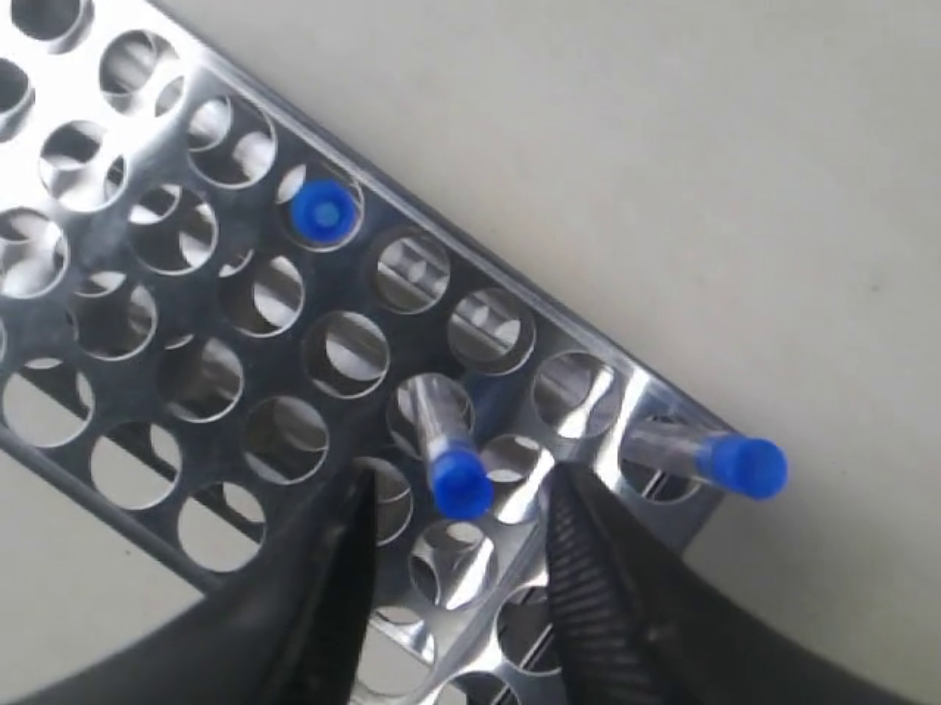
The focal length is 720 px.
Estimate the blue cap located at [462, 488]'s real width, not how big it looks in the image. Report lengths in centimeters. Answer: ~1.2 cm
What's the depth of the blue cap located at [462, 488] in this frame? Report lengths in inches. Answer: ~5.7 in
